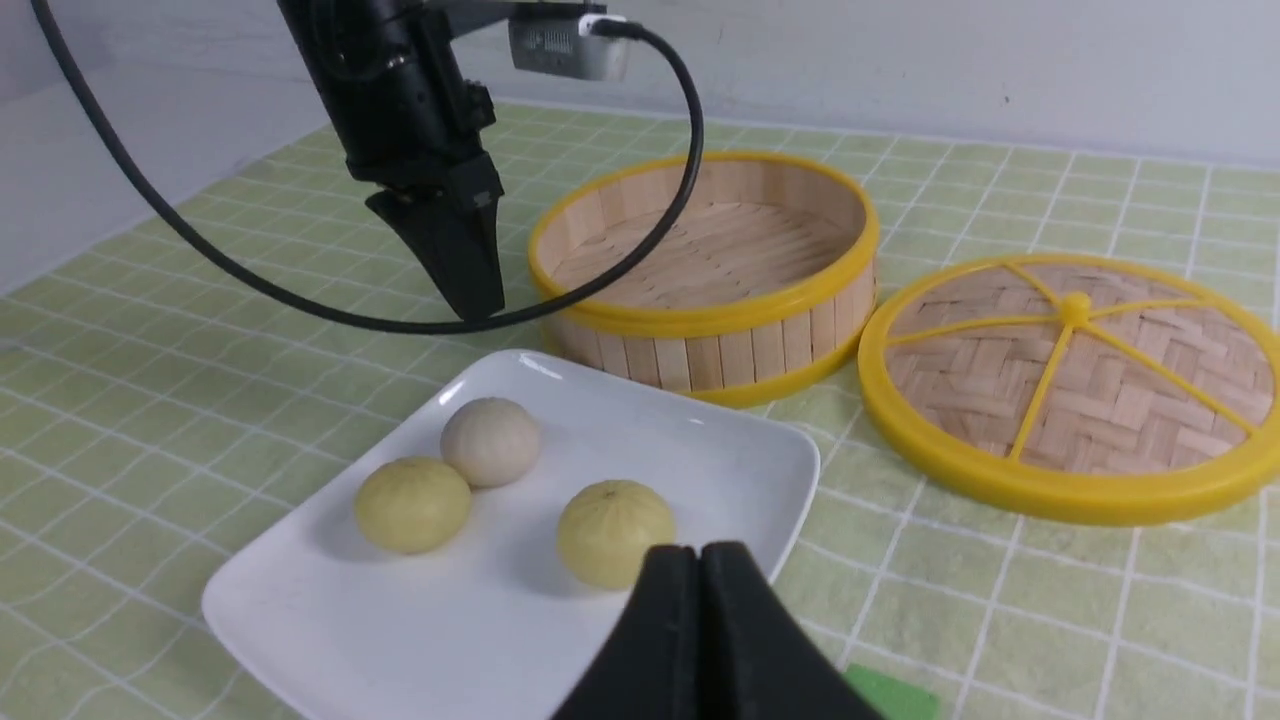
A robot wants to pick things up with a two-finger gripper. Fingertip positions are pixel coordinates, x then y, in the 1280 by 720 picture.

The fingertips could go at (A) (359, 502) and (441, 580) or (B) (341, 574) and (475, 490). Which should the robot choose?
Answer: A

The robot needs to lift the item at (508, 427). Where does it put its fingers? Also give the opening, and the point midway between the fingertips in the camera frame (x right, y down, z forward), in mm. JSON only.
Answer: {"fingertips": [[426, 446], [569, 466]], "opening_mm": 88, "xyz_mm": [-90, 44, 497]}

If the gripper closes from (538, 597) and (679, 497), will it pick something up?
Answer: Yes

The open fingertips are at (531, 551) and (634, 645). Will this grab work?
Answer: No

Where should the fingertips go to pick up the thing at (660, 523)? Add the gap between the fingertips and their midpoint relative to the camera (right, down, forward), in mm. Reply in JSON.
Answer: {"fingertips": [[549, 598], [676, 502]], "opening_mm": 80, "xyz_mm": [-20, 81, 429]}

